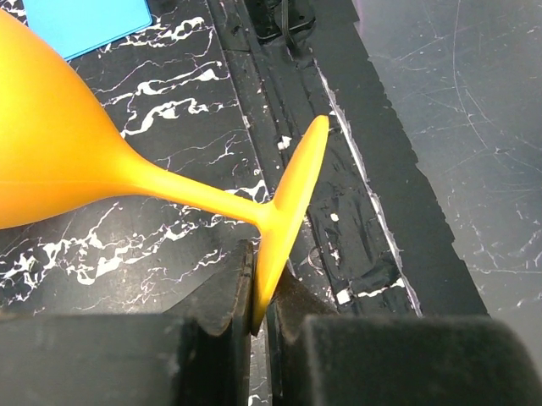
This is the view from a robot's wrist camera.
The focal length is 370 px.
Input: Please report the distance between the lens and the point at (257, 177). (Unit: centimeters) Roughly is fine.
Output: The point at (257, 177) sits about 38 cm away.
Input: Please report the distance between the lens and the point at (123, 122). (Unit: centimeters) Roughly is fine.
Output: The point at (123, 122) sits about 42 cm away.
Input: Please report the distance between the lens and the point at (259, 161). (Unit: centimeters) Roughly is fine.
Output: The point at (259, 161) sits about 38 cm away.
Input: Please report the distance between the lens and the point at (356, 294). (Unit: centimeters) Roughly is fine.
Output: The point at (356, 294) sits about 33 cm away.
